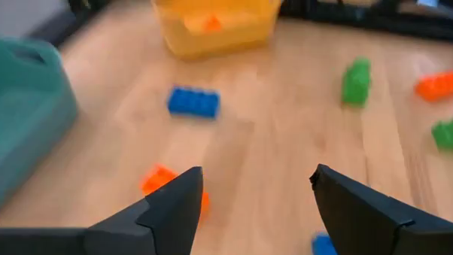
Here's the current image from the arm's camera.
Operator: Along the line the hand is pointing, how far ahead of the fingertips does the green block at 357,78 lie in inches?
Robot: 9.4 inches
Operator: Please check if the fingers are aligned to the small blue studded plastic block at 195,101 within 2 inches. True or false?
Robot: false
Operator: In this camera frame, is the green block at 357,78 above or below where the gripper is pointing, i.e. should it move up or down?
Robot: up
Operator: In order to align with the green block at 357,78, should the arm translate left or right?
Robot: right
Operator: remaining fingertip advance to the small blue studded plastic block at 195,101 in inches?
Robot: 8.4 inches
